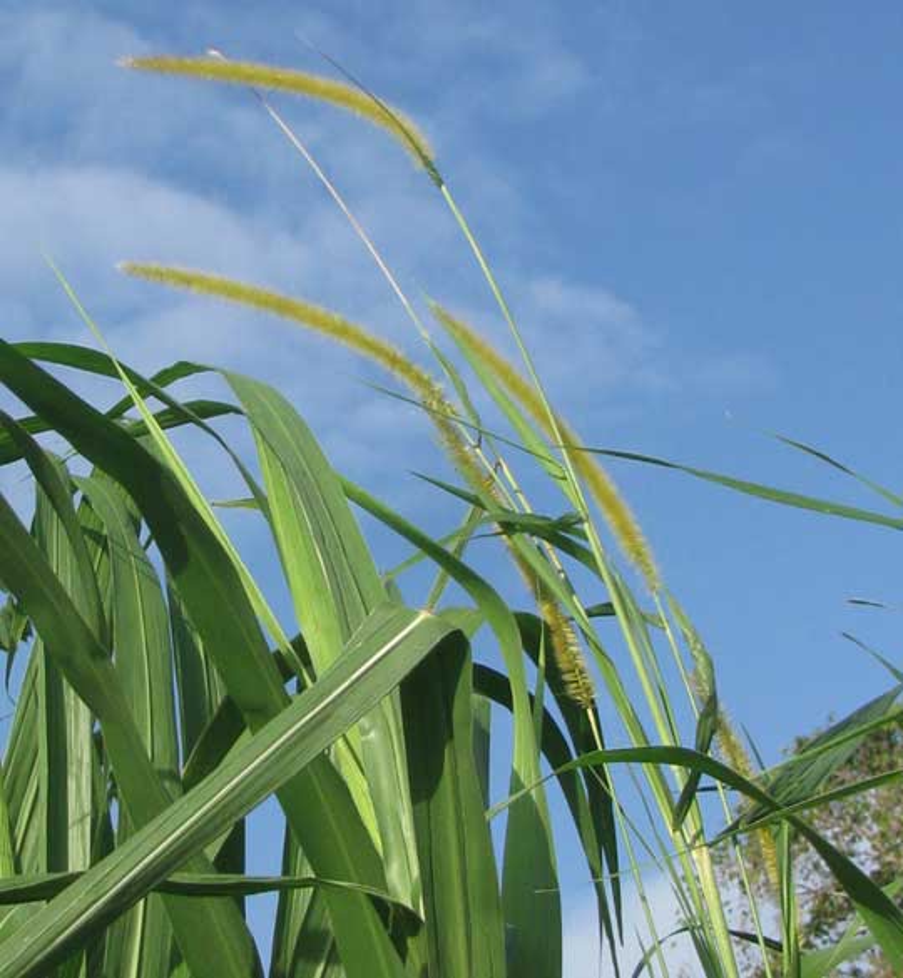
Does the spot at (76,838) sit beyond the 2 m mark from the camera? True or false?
False
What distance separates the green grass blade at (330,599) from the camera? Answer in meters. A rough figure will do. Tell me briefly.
It's about 1.03 m away.
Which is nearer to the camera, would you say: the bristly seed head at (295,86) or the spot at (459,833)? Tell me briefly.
Pretty sure it's the spot at (459,833).
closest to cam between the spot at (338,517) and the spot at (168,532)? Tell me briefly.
It looks like the spot at (168,532) is nearer.
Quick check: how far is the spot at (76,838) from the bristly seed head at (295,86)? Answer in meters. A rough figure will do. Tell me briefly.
0.45 m or so.
